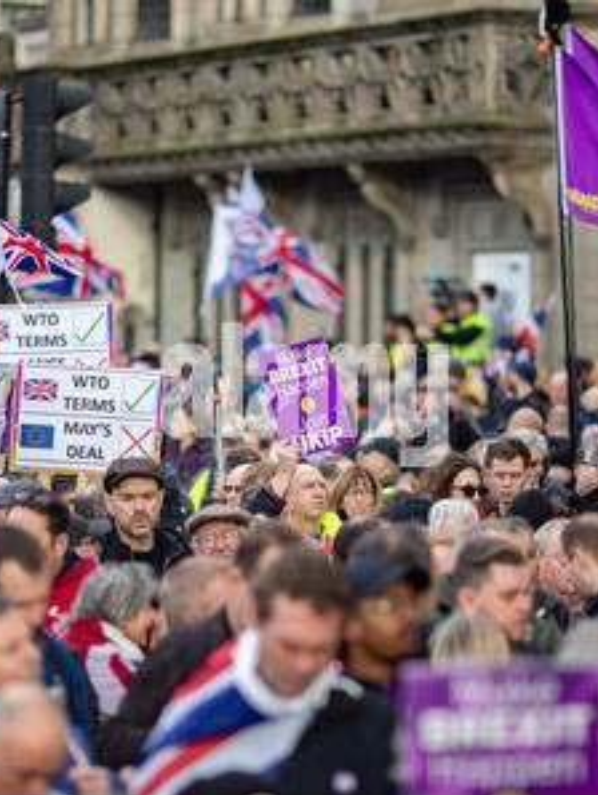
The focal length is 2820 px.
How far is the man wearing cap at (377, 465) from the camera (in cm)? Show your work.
Opposite edges: (385, 436), (385, 497)
True size: about 34.5 cm
Size in pixels = 497 - 436 = 61 px
Depth = focal length * true size / size in pixels = 2820 * 34.5 / 61 = 1594.9 cm
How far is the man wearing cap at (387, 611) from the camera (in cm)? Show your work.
Opposite edges: (389, 553), (385, 692)
True size: about 36.9 cm
Size in pixels = sqrt((389 - 385)^2 + (692 - 553)^2) = 139 px
Depth = focal length * true size / size in pixels = 2820 * 36.9 / 139 = 748.6 cm
